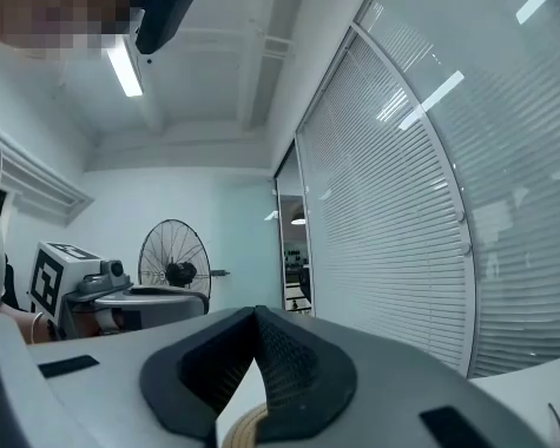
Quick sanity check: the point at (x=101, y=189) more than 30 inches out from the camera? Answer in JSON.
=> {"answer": true}
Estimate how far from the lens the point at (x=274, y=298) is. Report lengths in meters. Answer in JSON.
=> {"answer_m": 2.196}
